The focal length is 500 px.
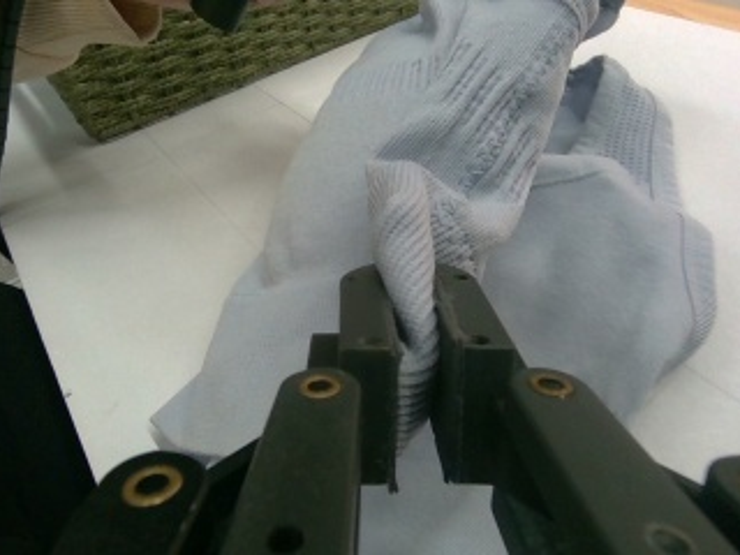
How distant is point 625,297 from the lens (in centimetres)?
18.9

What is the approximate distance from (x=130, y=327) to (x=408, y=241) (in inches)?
7.33

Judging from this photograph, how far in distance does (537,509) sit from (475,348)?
0.023 meters

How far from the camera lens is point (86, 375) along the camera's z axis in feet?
0.719

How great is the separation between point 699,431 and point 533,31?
0.149m

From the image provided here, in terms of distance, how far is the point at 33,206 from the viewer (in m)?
0.308

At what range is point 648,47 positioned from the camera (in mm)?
381

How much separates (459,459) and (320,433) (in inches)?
1.12

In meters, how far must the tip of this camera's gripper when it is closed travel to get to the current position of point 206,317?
0.150

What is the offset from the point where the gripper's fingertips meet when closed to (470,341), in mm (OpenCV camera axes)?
(10, 4, -34)

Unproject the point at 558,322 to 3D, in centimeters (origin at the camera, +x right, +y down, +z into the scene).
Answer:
(7.1, 1.7, 19.2)

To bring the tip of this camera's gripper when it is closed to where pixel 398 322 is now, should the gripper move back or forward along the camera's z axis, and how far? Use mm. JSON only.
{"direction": "back", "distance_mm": 21}

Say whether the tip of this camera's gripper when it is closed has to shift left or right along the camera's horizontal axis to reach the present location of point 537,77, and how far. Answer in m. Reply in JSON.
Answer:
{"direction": "right", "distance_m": 0.041}

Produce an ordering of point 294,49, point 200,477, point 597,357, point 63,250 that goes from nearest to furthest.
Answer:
point 200,477
point 597,357
point 63,250
point 294,49

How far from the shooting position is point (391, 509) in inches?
6.71

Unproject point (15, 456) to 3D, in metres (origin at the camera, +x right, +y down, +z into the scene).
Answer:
(-0.197, 0.100, 0.272)

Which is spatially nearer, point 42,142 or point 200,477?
point 200,477

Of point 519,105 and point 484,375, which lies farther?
point 519,105

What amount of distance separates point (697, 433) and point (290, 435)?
0.178m

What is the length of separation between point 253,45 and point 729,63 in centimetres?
34.1

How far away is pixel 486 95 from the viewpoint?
0.454ft

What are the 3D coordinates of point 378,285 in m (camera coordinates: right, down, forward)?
(0.002, 0.002, 0.097)

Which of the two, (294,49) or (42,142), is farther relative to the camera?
(294,49)

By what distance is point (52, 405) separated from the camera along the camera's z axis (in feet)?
0.952

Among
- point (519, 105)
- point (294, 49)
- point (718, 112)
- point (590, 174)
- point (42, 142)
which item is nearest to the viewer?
point (519, 105)

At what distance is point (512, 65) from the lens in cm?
14.4

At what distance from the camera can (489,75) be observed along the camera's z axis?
0.464ft
